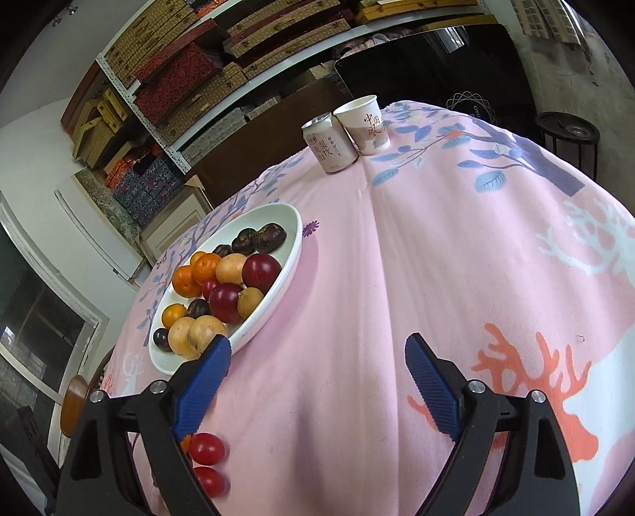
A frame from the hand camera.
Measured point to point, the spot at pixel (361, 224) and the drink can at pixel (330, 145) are 7 inches apart.
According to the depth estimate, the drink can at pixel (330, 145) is 13 inches from the camera.
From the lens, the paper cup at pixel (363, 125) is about 12 inches away.
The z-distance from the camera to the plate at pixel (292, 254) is 8 inches.
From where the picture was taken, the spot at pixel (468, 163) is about 8 inches away.
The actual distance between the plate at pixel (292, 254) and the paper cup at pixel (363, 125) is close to 9 inches.
